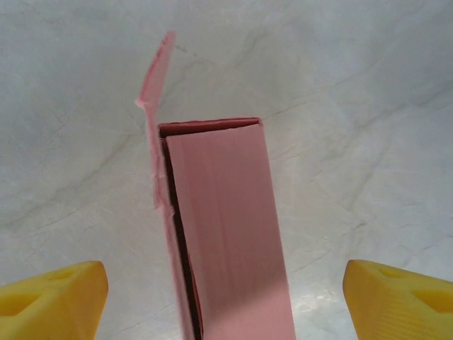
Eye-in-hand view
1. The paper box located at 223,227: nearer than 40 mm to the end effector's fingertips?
yes
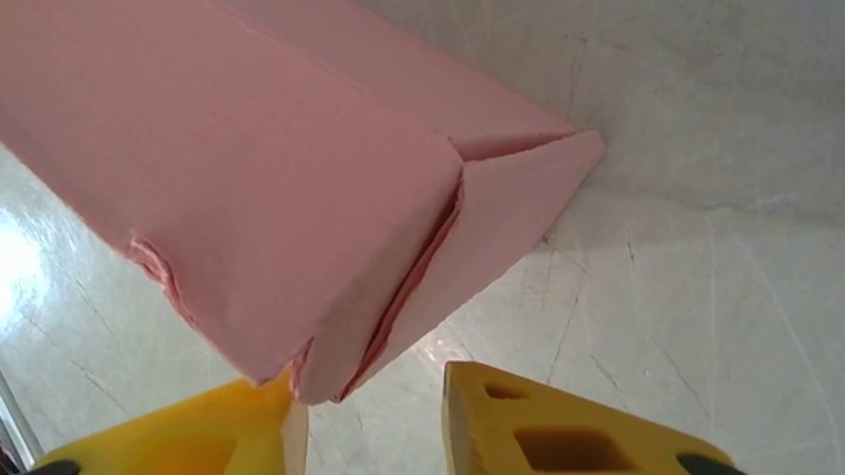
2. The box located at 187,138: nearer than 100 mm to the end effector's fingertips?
yes
